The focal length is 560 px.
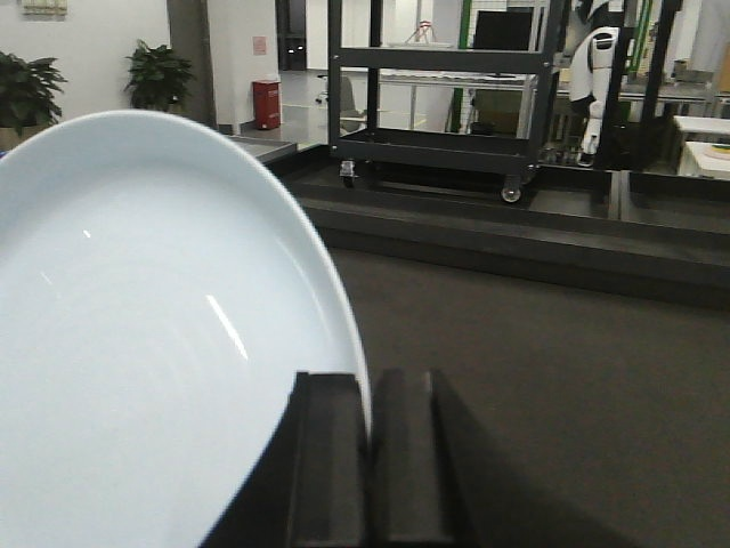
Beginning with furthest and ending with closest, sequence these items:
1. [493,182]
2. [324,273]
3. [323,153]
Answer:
[323,153], [493,182], [324,273]

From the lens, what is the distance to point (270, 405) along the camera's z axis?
6.46 inches

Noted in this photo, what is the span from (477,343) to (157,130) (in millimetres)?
687

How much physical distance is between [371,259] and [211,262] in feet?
2.91

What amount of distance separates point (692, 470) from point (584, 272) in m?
0.42

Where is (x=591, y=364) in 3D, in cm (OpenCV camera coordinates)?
(30.1, 14.5, 75.3)

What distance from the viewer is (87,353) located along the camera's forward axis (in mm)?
181

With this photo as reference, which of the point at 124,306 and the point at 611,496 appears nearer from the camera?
the point at 124,306

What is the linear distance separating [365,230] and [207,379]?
0.91 meters

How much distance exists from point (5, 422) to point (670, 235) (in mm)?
1185

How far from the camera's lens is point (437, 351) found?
2.558 feet

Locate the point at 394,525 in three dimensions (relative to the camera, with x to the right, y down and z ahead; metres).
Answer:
(0.004, 0.036, 0.075)

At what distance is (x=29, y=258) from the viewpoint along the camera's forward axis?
191 millimetres

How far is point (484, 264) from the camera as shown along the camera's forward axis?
3.323 ft

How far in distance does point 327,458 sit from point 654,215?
1.66 metres

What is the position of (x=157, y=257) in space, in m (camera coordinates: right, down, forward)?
(-0.067, 0.001, 0.183)

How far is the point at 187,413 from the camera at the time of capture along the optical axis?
0.556 feet

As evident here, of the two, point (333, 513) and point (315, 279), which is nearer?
point (333, 513)

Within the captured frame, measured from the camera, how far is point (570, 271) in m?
0.96

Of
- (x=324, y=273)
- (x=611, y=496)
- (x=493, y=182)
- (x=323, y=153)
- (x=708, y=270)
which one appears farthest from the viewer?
(x=323, y=153)

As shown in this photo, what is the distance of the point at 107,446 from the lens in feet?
0.57

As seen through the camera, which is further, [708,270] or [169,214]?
[708,270]

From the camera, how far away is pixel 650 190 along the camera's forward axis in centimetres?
171.5
